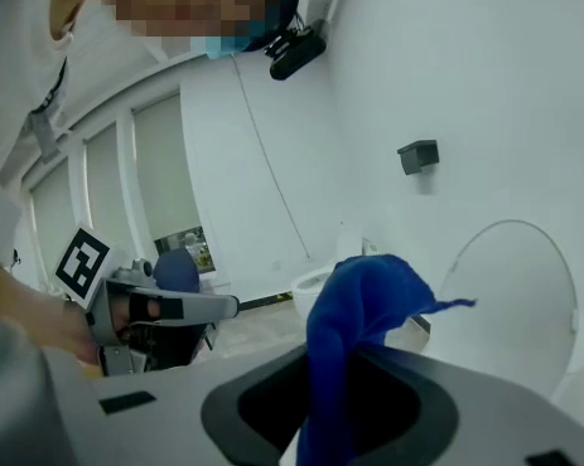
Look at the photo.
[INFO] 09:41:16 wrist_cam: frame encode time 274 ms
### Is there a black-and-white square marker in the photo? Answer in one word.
Yes

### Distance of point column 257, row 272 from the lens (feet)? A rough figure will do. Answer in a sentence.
It's roughly 6 ft from the lens.

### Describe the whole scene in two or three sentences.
A gripper holds a piece of blue fabric in a bright, white-walled room with a white toilet in the background. On the left, a hand holds another gripper device with a black-and-white square marker on it. Tall windows with blinds line the far left wall, and part of a person with a blurred-out face shows at the top.

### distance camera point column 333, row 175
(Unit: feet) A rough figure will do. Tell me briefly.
Depth: 6 ft.

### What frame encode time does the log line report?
274 ms

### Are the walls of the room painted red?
No, the walls are white.

